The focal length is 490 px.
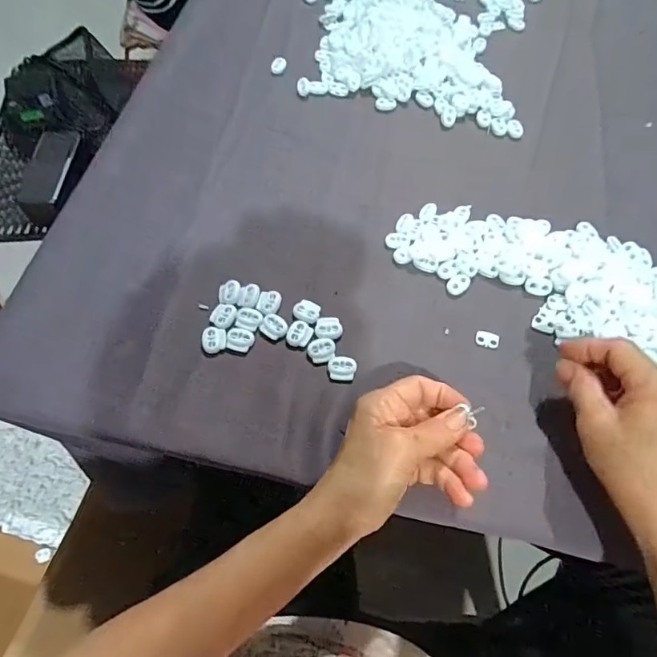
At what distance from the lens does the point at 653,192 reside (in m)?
0.476

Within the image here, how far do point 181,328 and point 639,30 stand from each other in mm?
650

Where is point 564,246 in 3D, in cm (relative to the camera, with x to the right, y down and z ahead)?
(20.9, -7.3, 43.0)

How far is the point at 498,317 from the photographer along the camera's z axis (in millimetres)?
407

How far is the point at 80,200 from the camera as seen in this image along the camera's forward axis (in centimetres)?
45.5

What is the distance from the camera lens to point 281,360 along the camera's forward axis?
0.387m

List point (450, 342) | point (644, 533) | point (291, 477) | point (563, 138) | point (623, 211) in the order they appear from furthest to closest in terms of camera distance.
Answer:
point (563, 138) → point (623, 211) → point (450, 342) → point (291, 477) → point (644, 533)

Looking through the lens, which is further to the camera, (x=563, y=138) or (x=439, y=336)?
(x=563, y=138)

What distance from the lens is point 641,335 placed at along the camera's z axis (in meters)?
0.392

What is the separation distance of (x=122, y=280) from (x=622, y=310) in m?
0.418

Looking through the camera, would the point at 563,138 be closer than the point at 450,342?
No

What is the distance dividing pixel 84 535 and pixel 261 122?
0.484 m

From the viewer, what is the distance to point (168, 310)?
15.87 inches

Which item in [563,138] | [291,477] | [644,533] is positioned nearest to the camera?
[644,533]

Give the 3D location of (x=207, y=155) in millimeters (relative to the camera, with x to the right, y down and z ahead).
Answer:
(-122, -175, 492)

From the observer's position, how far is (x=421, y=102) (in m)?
0.525

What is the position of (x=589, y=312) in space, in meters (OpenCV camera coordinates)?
(0.216, -0.014, 0.402)

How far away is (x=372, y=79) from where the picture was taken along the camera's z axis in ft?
1.755

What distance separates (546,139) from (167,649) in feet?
1.793

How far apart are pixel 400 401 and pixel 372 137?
1.012ft

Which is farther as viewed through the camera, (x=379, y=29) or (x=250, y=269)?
(x=379, y=29)

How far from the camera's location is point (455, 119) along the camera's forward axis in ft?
1.687

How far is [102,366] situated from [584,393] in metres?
0.352
